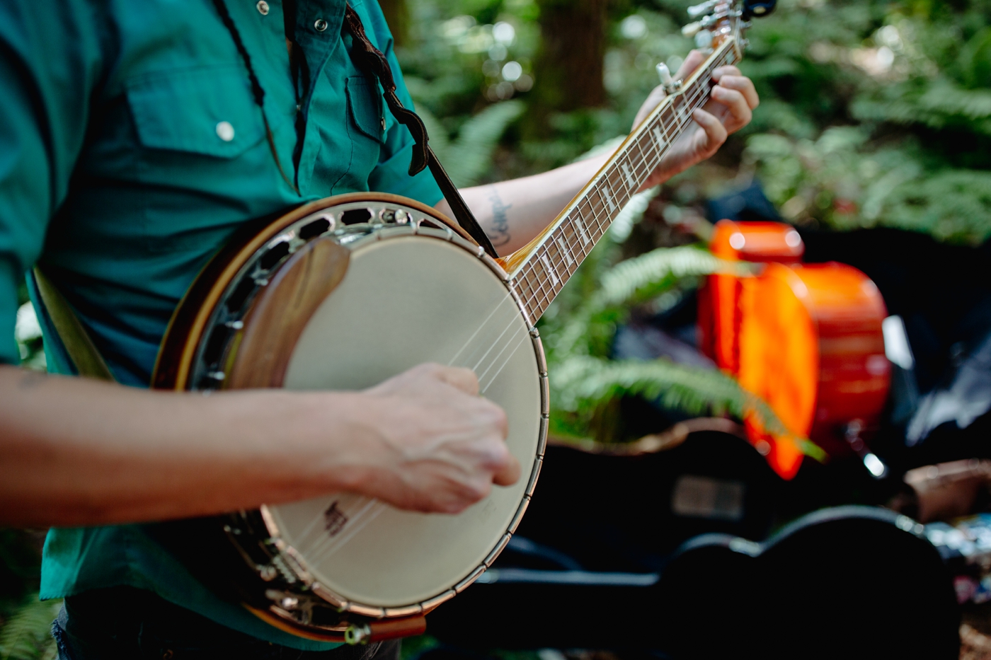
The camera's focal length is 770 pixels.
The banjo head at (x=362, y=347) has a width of 0.293 m.
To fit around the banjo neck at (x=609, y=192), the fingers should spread 0.041 m.
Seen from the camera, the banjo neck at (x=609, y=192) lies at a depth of 0.752 m.
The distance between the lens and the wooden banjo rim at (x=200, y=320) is 0.472 m.
